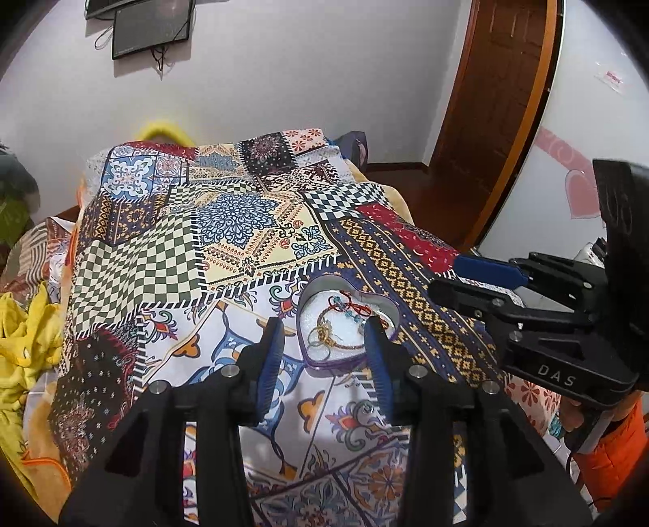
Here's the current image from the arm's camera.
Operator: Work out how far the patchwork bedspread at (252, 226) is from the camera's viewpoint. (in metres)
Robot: Approximately 0.323 meters.
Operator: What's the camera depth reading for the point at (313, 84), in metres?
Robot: Approximately 1.193 meters.
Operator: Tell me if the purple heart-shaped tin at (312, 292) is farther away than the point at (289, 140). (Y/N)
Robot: N.
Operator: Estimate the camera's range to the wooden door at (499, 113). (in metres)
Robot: Approximately 1.209 meters.
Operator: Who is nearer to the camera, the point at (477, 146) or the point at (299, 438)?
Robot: The point at (299, 438).
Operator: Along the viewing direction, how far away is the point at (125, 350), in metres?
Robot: Approximately 0.178 meters.
